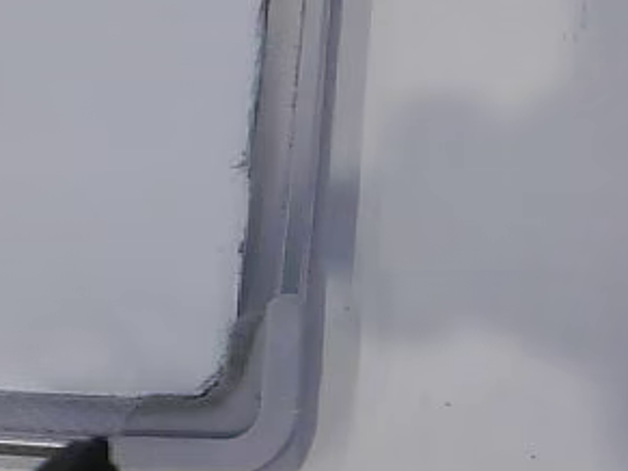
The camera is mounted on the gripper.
Operator: What distance separates the point at (139, 366) from the camera (centimetres)? Roughly is fine. Don't use digits.
Robot: twenty-eight centimetres
Operator: the depth at the point at (24, 223) (centimetres)? Roughly is fine. Don't use digits.
Robot: thirty centimetres
Operator: How far away does the point at (190, 46) sit from the point where this was shot (centimetres)? Roughly is fine. Don't use digits.
Robot: thirty-two centimetres
